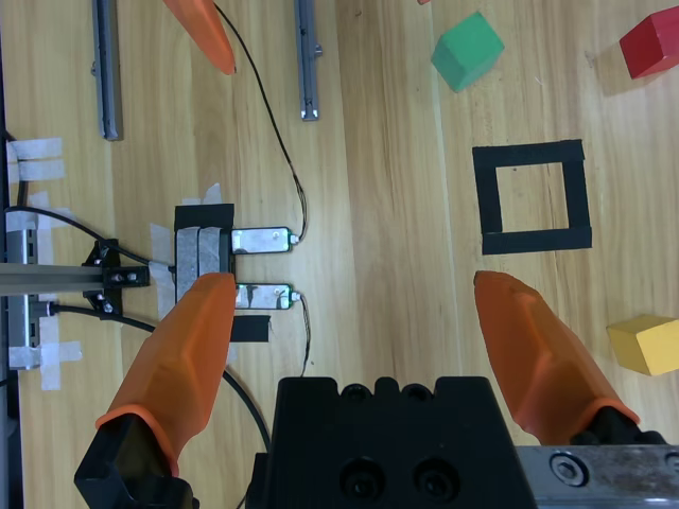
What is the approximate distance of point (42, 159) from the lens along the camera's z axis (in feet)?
1.307

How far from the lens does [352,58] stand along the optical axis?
15.52 inches

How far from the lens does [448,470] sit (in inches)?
2.70

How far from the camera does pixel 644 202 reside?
15.14 inches

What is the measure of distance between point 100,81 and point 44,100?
0.207ft

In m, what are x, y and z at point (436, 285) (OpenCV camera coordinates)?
(0.090, 0.021, 0.386)

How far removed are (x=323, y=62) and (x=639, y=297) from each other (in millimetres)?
370

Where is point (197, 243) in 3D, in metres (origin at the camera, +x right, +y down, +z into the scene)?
(-0.127, -0.018, 0.372)

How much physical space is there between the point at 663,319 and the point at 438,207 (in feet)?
0.701

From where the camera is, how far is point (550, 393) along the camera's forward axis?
10.5 cm

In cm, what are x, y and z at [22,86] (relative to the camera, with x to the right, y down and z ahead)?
(-30.9, -17.2, 40.1)

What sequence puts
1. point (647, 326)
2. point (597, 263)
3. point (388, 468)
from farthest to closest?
point (597, 263), point (647, 326), point (388, 468)

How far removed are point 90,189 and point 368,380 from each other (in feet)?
1.054

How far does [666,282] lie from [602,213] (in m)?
0.087

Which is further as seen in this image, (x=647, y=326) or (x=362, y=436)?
(x=647, y=326)

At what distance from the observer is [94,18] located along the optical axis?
0.393 metres

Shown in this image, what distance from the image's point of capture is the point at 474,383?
85 mm

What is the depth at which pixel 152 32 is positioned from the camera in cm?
40.0

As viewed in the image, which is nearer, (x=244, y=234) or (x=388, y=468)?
(x=388, y=468)

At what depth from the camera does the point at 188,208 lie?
0.392 m

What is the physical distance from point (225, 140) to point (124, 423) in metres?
0.351

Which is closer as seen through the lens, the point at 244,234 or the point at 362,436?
the point at 362,436

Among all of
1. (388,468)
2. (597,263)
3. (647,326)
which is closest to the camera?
(388,468)
